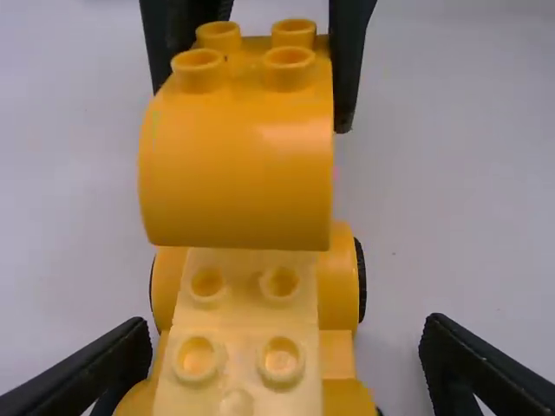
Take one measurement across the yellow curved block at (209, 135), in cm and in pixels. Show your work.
Physical span ≈ 3.1 cm
Edge pixels: (141, 133), (331, 139)
Span in pixels = √((331 − 141)² + (139 − 133)²) = 190 px
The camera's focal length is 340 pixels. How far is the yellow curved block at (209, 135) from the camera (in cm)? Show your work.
Distance = focal length × physical span / span in pixels = 340 × 3.1 / 190 = 5.5 cm
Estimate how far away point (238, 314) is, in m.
0.071
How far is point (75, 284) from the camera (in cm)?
12.5
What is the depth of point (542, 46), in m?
0.234
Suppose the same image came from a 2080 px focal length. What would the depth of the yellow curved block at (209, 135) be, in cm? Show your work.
Distance = focal length × physical span / span in pixels = 2080 × 3.1 / 190 = 33.9 cm
